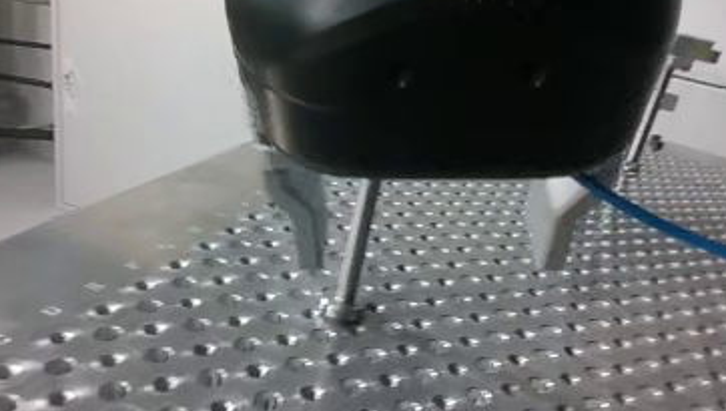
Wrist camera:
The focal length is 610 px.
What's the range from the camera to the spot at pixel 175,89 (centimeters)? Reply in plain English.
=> The spot at pixel 175,89 sits 141.7 cm from the camera.
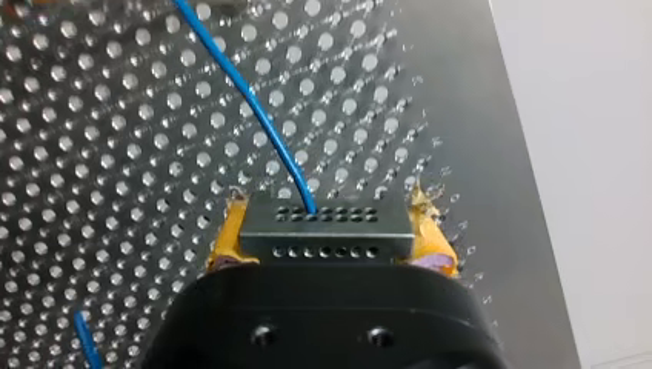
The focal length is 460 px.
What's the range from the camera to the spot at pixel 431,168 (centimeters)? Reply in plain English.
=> The spot at pixel 431,168 sits 29.1 cm from the camera.
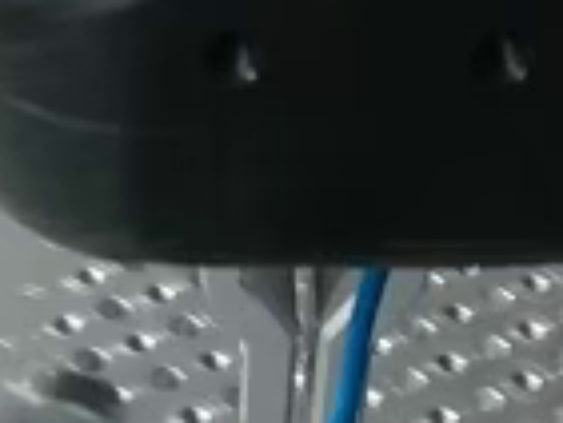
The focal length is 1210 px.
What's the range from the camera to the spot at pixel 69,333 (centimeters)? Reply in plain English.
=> The spot at pixel 69,333 sits 31.9 cm from the camera.
